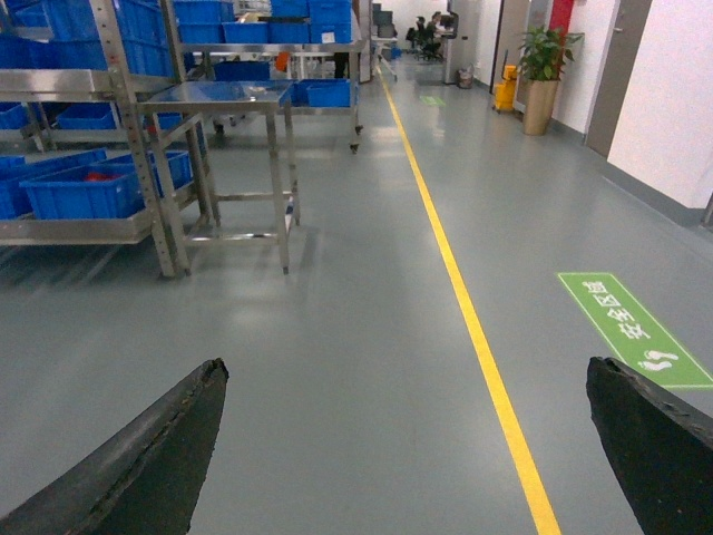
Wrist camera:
Of point [295, 270] and point [100, 461], which one is farther from the camera? Tell me briefly.
Answer:
Point [295, 270] lies farther out.
Say the depth of point [636, 498]. Tell me briefly.
Answer:
Somewhere near 0.086 meters.
Depth of point [140, 59] from the viewer? Tell me briefly.
Answer:
Roughly 1.989 meters from the viewpoint.
i need the depth for point [655, 497]
Tell me briefly.
Answer:
About 0.081 meters from the camera.
Could you estimate how far point [638, 465] is from the camera? Tell me briefly.
Answer:
Estimated at 0.085 meters.
Estimate how far from the lens point [614, 327] is. Tell me briefly.
Answer:
I'd say 1.798 meters.
